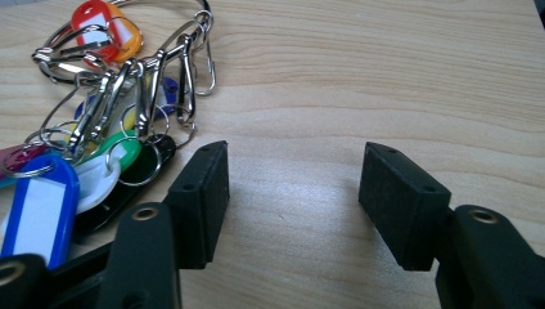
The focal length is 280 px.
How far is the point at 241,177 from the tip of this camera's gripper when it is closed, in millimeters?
22

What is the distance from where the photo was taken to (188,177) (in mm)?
72

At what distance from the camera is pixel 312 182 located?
113mm

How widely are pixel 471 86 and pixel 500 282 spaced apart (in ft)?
0.40

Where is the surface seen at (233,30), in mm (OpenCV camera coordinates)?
(-22, -70, 157)

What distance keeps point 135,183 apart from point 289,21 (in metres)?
0.12

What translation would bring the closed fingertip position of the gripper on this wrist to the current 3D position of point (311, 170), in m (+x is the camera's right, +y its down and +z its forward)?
(0.008, 0.000, 0.004)

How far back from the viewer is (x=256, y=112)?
5.10 inches

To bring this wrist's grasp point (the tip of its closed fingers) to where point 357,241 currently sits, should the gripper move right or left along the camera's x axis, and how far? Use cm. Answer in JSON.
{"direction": "right", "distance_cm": 2.3}

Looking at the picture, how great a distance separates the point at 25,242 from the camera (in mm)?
86

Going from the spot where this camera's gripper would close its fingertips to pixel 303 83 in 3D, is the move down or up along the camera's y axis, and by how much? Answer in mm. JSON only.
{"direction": "up", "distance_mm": 42}

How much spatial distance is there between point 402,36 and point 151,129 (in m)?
0.14

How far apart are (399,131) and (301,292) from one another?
8.0 centimetres

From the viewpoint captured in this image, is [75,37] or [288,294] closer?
[288,294]

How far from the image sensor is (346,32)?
0.16m

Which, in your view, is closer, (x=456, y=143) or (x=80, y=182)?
(x=80, y=182)

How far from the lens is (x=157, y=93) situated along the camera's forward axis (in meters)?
0.11

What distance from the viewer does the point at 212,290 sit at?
0.308ft

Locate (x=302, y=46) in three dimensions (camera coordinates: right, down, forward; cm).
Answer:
(1.7, -5.8, 15.1)

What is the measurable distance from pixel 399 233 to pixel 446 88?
0.326ft

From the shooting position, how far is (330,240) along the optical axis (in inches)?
4.02

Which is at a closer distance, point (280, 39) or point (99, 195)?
point (99, 195)

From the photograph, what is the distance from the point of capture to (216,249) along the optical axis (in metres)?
0.10

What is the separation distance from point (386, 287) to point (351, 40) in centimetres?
12.3

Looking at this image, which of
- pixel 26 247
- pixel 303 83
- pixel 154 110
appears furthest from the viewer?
pixel 303 83

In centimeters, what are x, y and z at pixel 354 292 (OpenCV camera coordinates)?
(2.8, 4.7, 9.4)

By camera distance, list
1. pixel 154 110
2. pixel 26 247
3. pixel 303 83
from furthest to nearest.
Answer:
pixel 303 83 → pixel 154 110 → pixel 26 247
